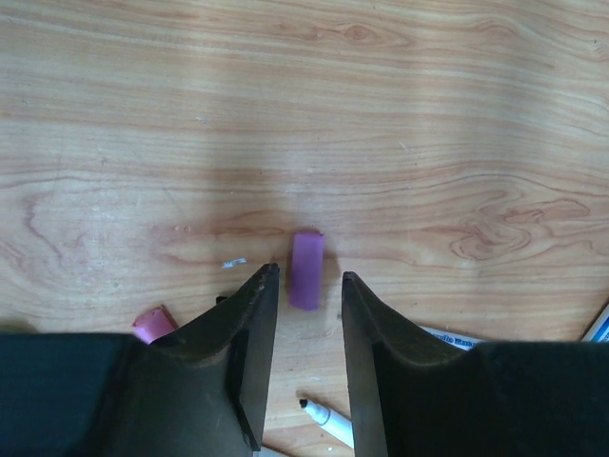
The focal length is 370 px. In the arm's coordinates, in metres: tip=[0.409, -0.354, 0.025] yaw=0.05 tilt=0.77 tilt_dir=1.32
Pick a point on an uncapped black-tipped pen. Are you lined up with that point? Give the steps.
Uncapped black-tipped pen: pixel (328, 417)
Spot straight below the gripper: (307, 277)
Gap right in the picture ≈ 0.013 m
Gap up in the picture ≈ -0.067 m
Picture right, in the arm's axes = (cos(yaw), sin(yaw)) = (cos(0.05), sin(0.05)) = (0.999, 0.050)
Picture up, in the arm's axes = (-sin(yaw), cos(yaw)) = (-0.050, 0.999)
Move = gap right × picture right + gap up × picture up = 0.013 × (0.999, 0.050) + (-0.067) × (-0.050, 0.999) = (0.016, -0.066) m
Target = tip + move = (0.409, -0.354) + (0.016, -0.066) = (0.425, -0.420) m
Length of the move = √(0.016² + (-0.066)²) = 0.068 m
Lined up (within 0.02 m)? 0.068 ≥ 0.02, so no
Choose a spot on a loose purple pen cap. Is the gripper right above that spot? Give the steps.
Loose purple pen cap: pixel (306, 258)
Spot straight below the gripper: (307, 277)
Gap right in the picture ≈ -0.001 m
Gap up in the picture ≈ 0.008 m
Picture right, in the arm's axes = (cos(yaw), sin(yaw)) = (cos(0.05), sin(0.05)) = (0.999, 0.050)
Picture up, in the arm's axes = (-sin(yaw), cos(yaw)) = (-0.050, 0.999)
Move = gap right × picture right + gap up × picture up = -0.001 × (0.999, 0.050) + 0.008 × (-0.050, 0.999) = (-0.001, 0.008) m
Target = tip + move = (0.409, -0.354) + (-0.001, 0.008) = (0.408, -0.346) m
Length of the move = √((-0.001)² + 0.008²) = 0.008 m
Lined up (within 0.02 m)? 0.008 < 0.02, so yes
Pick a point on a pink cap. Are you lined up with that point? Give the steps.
Pink cap: pixel (153, 325)
Spot straight below the gripper: (307, 277)
Gap right in the picture ≈ -0.059 m
Gap up in the picture ≈ -0.015 m
Picture right, in the arm's axes = (cos(yaw), sin(yaw)) = (cos(0.05), sin(0.05)) = (0.999, 0.050)
Picture up, in the arm's axes = (-sin(yaw), cos(yaw)) = (-0.050, 0.999)
Move = gap right × picture right + gap up × picture up = -0.059 × (0.999, 0.050) + (-0.015) × (-0.050, 0.999) = (-0.058, -0.018) m
Target = tip + move = (0.409, -0.354) + (-0.058, -0.018) = (0.351, -0.372) m
Length of the move = √((-0.058)² + (-0.018)²) = 0.061 m
Lined up (within 0.02 m)? 0.061 ≥ 0.02, so no
